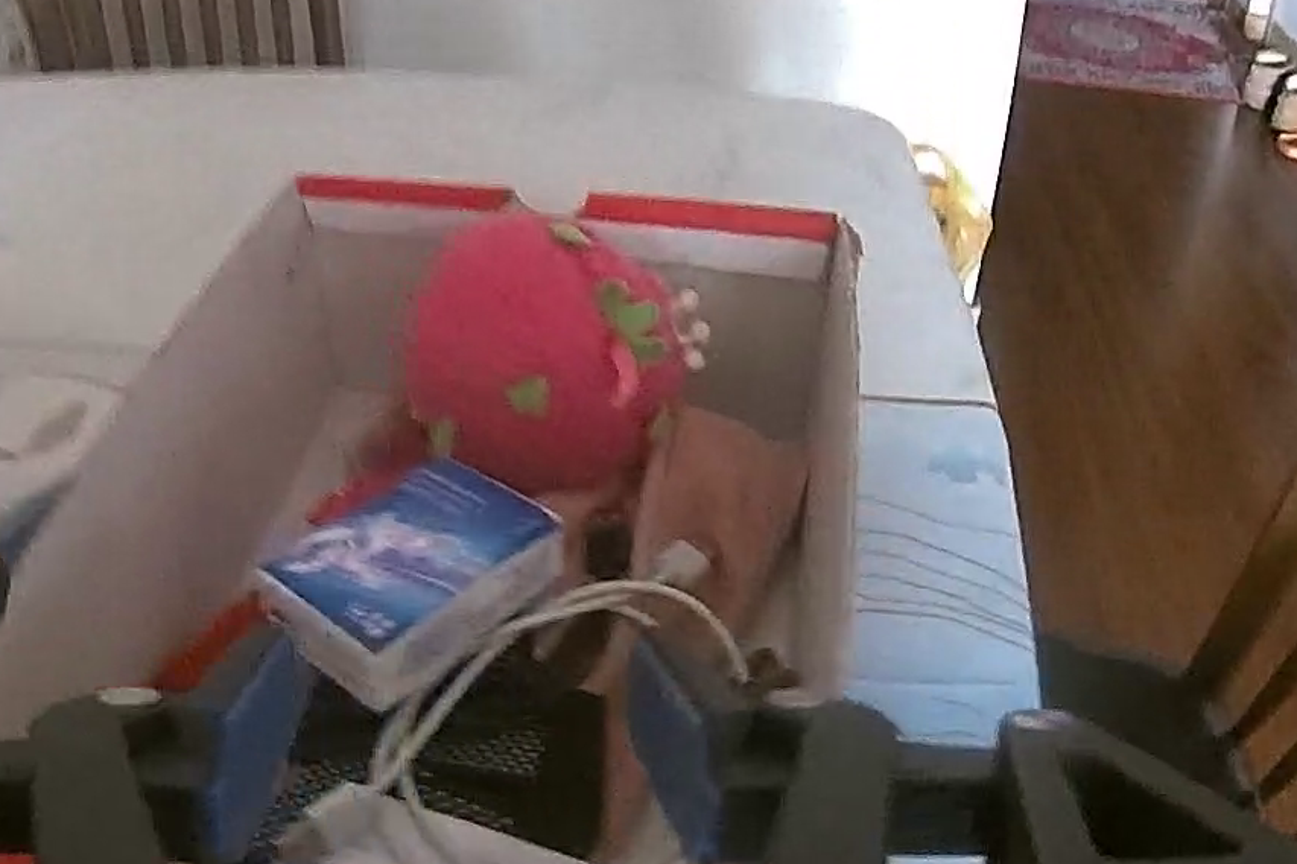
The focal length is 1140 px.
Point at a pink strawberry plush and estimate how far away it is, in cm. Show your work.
Position in the image: (546, 346)
Endpoints: (424, 286), (653, 429)
Span in pixels = √((653 - 424)² + (429 - 286)²) = 270 px
Actual span ≈ 9.1 cm
Distance = focal length · actual span / span in pixels = 1140 · 9.1 / 270 = 38.4 cm
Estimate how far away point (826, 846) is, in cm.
6.9
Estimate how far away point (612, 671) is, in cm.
34.7
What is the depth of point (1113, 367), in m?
1.68
